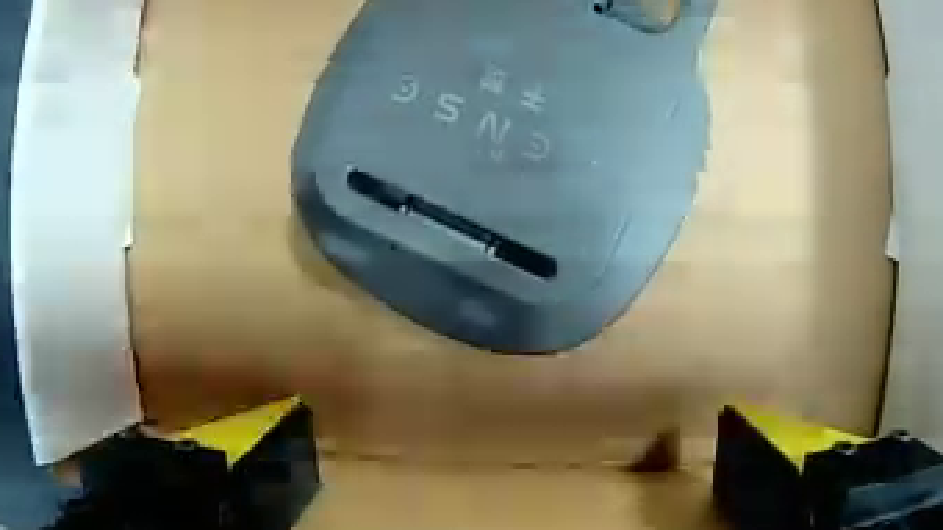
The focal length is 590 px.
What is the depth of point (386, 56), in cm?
10.4
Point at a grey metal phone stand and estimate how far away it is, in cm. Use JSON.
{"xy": [500, 134], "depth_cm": 10.3}
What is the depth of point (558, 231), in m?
0.102
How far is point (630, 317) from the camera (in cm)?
11.6
